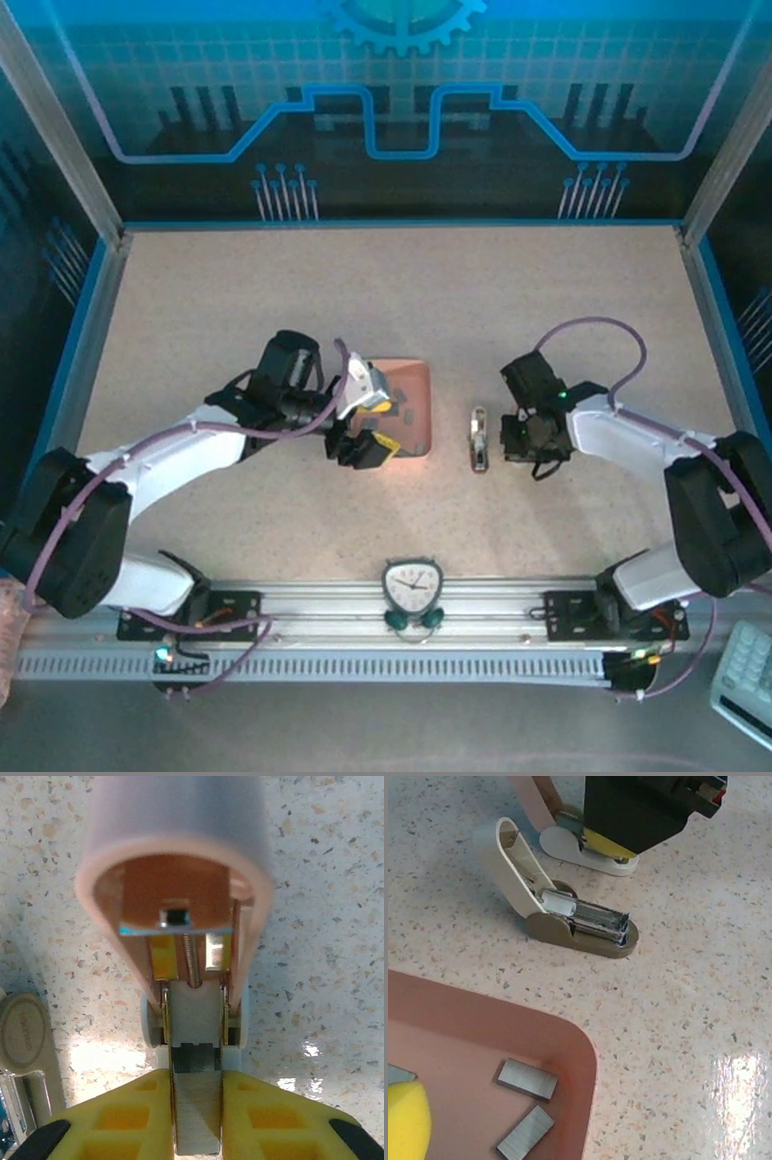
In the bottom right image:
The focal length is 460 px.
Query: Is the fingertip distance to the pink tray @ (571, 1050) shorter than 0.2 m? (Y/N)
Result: Y
